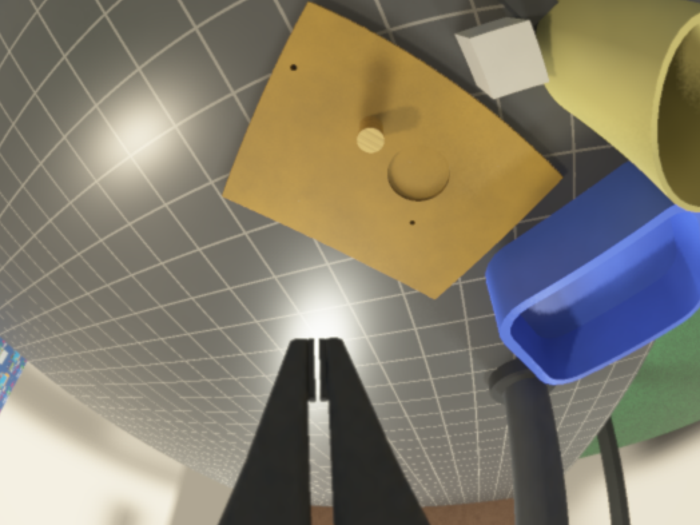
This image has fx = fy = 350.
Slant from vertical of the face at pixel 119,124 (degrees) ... 90
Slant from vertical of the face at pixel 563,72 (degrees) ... 0
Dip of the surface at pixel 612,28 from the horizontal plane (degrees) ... 90
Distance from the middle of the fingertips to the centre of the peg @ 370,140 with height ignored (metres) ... 0.021
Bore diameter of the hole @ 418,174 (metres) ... 0.041
